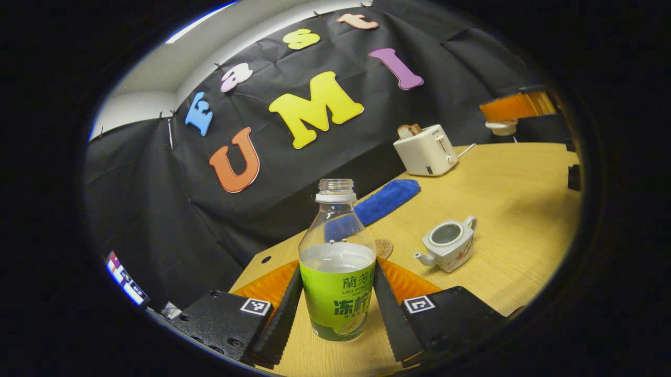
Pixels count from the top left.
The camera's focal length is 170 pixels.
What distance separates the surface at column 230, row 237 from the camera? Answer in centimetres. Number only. 74.9
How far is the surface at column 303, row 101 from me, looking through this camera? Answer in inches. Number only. 23.6
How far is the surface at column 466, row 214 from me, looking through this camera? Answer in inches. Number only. 9.1
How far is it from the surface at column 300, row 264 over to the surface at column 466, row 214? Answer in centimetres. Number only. 28.7
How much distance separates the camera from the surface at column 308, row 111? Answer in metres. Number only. 0.608
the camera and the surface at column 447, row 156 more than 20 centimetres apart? Yes.
